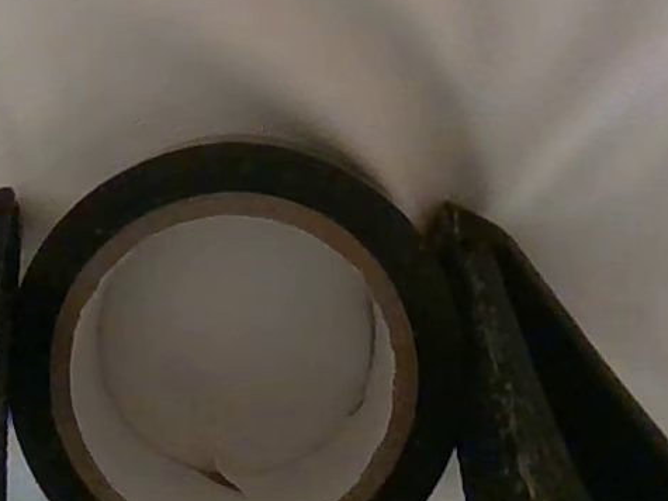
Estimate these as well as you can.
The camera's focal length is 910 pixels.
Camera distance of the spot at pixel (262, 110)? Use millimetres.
112 mm

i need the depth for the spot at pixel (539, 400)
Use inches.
3.2 in

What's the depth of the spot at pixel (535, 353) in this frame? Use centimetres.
9.0 cm

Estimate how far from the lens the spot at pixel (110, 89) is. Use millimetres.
112 mm

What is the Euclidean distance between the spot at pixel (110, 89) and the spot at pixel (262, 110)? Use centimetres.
1.9 cm

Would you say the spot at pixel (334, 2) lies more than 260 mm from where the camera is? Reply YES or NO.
NO

